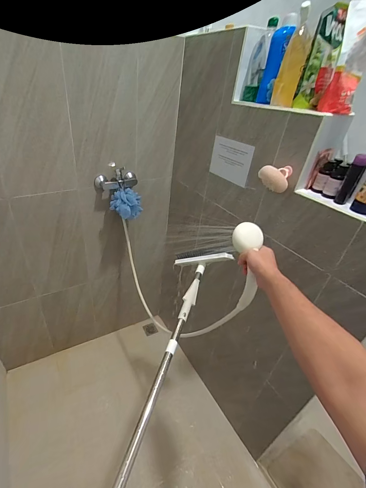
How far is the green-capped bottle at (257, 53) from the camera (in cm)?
79.7
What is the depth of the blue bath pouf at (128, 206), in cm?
115.1
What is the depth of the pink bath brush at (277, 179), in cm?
74.6
